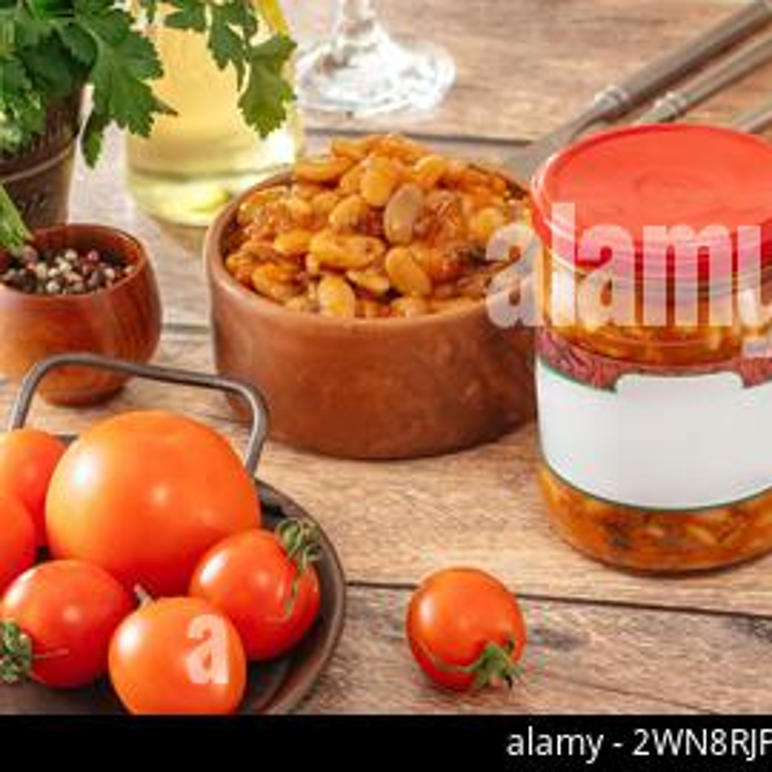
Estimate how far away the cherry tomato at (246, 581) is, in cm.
102.0
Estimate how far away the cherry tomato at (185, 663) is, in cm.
99.4
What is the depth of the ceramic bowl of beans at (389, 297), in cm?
114.9
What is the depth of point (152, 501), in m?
1.039
